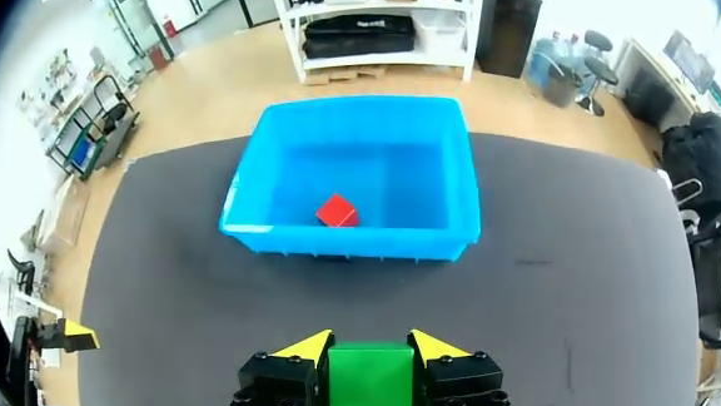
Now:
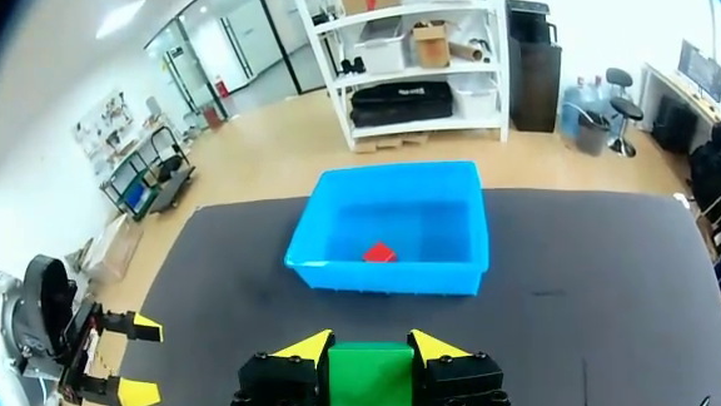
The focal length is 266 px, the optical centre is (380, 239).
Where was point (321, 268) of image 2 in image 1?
[266, 234]
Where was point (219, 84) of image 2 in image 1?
[167, 24]
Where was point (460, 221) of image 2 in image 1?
[432, 169]
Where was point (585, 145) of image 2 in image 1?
[552, 97]
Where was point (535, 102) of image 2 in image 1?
[504, 47]
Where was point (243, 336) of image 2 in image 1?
[187, 315]
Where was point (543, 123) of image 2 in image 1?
[510, 68]
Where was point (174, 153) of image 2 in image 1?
[118, 101]
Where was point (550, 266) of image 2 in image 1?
[534, 230]
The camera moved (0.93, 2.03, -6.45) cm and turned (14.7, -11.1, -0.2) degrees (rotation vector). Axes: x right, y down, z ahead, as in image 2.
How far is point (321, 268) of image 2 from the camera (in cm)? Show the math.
In image 1: (266, 234)
Lens distortion: too large to triangulate
Depth: about 29.0 cm
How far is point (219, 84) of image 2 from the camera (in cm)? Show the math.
In image 1: (167, 24)
Lens distortion: too large to triangulate
Depth: about 299.4 cm
